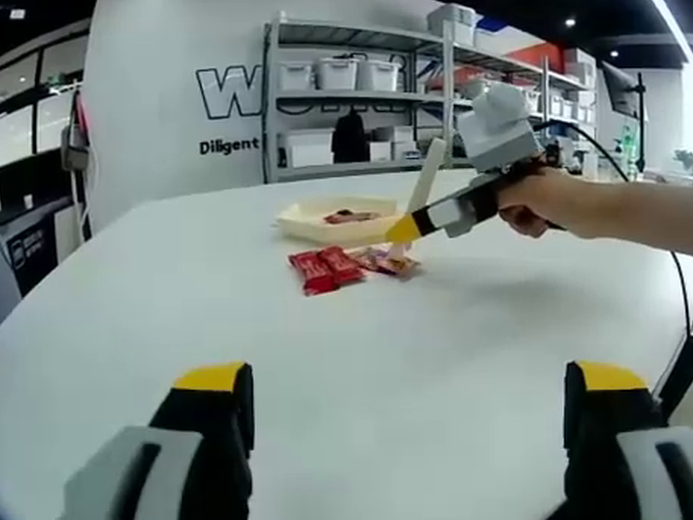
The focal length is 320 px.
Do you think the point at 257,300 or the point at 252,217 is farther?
the point at 252,217

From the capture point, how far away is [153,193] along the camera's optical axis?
228.8 centimetres

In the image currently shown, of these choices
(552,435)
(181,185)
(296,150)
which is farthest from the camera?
(181,185)

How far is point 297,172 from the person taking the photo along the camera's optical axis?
2.171 meters

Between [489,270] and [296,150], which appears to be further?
[296,150]

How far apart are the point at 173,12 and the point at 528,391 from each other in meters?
3.195

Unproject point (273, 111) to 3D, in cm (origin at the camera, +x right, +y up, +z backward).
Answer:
(-53.2, 98.7, -198.5)

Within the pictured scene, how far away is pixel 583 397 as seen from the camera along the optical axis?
0.071 m

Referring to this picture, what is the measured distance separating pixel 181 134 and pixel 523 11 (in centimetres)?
383.2

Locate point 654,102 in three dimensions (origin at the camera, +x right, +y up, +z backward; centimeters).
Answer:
(434.8, 221.6, -253.4)

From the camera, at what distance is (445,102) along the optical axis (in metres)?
2.223

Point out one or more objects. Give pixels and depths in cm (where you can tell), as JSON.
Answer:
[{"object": "black cable", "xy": [684, 293]}, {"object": "snacks", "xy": [346, 266], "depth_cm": 37.6}]

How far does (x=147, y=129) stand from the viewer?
2.124 meters

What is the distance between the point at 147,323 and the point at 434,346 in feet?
0.963

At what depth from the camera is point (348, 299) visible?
0.338 m

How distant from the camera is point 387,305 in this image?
1.043ft

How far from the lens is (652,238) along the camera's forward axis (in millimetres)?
187

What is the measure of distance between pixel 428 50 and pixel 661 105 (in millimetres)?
3763
